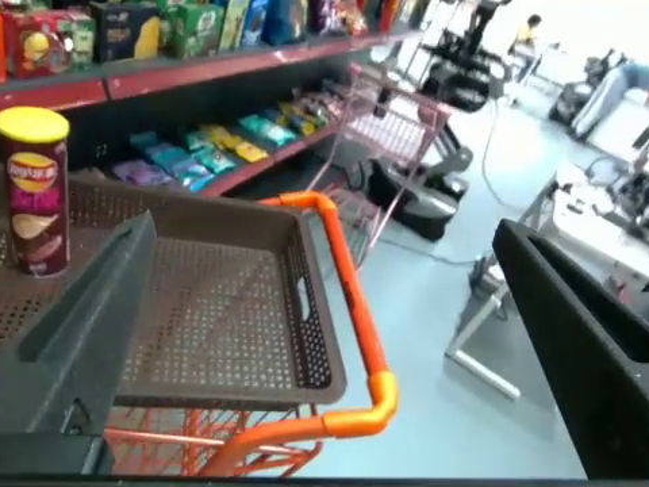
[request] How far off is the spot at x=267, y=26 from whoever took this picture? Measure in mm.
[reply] 1123
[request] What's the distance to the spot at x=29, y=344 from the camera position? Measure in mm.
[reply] 75
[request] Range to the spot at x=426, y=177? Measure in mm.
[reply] 1993
